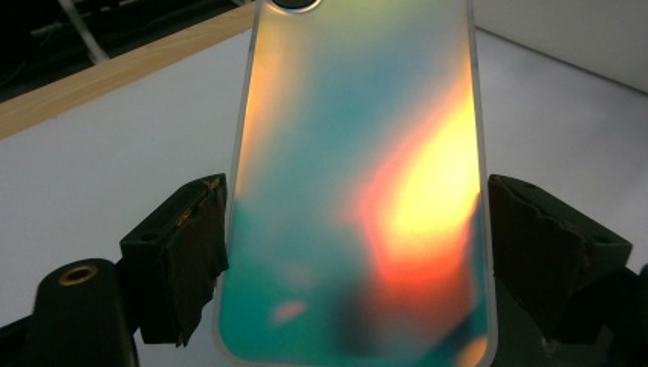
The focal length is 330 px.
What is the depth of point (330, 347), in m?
0.08
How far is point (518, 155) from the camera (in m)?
0.25
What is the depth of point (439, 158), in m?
0.09
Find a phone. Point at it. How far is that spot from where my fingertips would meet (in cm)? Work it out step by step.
Where the fingertips would meet: pixel (352, 205), depth ≈ 11.4 cm
Phone: pixel (356, 288), depth ≈ 8.2 cm
Forward = object depth - fingertip depth = 8.2 - 11.4 = -3.2 cm
Right of the fingertips ≈ -0.1 cm
Down from the fingertips ≈ 1.8 cm
Distance = sqrt(forward^2 + right^2 + down^2) = sqrt((-3.2)^2 + (-0.1)^2 + 1.8^2) = 3.7 cm
